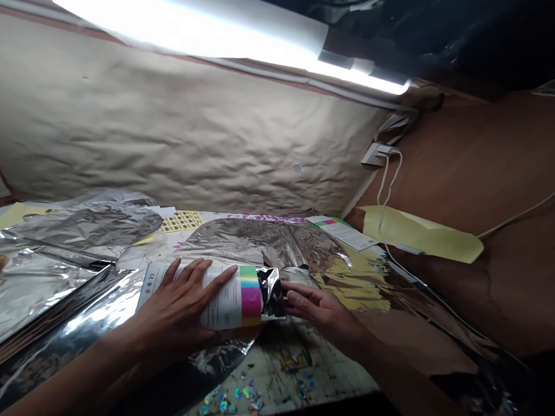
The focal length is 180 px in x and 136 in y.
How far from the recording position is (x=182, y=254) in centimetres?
42.1

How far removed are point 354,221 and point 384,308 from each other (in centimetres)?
45.4

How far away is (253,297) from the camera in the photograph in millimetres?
293

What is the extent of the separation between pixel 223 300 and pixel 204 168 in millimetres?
471

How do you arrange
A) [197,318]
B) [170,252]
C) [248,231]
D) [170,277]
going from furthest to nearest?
1. [248,231]
2. [170,252]
3. [170,277]
4. [197,318]

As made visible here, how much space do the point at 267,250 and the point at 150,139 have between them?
1.734 ft

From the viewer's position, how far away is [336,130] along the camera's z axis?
0.60 m

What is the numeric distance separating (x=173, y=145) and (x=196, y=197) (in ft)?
0.75

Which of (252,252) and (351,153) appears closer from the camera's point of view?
(252,252)

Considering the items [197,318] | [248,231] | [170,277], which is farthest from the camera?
[248,231]

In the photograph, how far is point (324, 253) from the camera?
0.59 metres

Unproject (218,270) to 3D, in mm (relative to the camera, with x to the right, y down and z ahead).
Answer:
(-111, 154, 324)

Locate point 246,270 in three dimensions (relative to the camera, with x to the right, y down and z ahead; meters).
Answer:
(-0.061, 0.157, 0.336)

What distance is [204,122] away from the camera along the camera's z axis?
45.7 centimetres

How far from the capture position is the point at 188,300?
244mm

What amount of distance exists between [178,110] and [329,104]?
40.9 cm

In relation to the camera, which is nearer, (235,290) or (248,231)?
(235,290)

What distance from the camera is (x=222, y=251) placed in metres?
0.48

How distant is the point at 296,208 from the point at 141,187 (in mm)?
587

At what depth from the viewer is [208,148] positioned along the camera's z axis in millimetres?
506

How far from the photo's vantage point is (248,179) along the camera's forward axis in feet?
2.02

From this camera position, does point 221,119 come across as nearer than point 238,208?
Yes

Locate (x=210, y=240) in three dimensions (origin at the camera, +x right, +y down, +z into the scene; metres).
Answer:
(-0.201, 0.127, 0.513)
